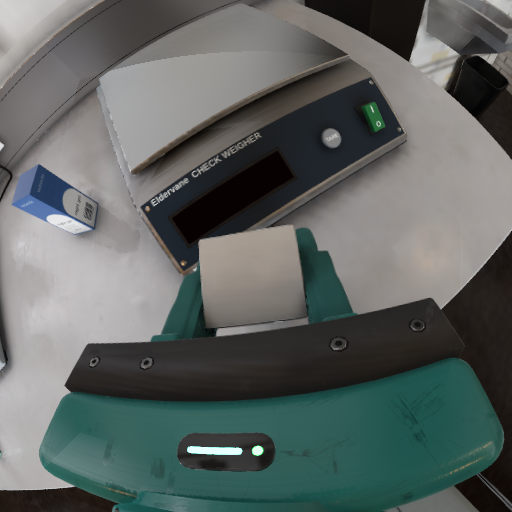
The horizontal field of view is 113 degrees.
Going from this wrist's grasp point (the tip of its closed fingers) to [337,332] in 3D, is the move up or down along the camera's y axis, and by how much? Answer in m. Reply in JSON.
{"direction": "down", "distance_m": 0.022}

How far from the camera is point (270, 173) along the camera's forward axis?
0.219 meters

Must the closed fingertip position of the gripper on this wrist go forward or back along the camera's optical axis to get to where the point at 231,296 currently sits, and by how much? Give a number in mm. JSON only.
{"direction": "back", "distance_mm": 51}

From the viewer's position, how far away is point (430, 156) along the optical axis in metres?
0.239

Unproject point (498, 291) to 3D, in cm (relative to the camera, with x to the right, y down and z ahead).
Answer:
(127.6, 18.7, 94.1)

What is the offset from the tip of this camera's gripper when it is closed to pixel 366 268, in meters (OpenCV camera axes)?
(0.100, 0.014, 0.072)

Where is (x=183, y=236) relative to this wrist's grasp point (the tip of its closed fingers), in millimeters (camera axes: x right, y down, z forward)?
(-65, -14, 69)

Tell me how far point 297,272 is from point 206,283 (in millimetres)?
37

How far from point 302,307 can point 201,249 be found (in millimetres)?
48

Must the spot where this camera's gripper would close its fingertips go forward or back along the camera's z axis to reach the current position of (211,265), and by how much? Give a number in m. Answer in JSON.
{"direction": "back", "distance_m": 0.047}

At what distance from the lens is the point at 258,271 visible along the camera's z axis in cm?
10.2

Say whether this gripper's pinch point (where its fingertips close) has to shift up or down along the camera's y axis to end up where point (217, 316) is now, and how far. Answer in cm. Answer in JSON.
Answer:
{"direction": "down", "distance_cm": 2.7}

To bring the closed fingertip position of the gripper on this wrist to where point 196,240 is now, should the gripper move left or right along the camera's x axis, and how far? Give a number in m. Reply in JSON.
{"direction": "left", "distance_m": 0.054}

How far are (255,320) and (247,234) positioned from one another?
35 mm

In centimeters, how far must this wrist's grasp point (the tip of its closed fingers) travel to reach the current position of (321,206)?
12.1

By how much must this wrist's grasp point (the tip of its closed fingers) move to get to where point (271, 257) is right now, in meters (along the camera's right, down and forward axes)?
(0.004, 0.004, -0.050)

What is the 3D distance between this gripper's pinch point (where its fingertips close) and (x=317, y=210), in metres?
0.117

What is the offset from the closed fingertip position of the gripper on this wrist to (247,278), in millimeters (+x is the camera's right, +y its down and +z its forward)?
(-5, 12, -50)

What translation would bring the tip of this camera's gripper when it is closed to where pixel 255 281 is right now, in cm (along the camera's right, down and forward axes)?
(-0.2, 1.3, -5.1)

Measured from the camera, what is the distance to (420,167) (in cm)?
23.8
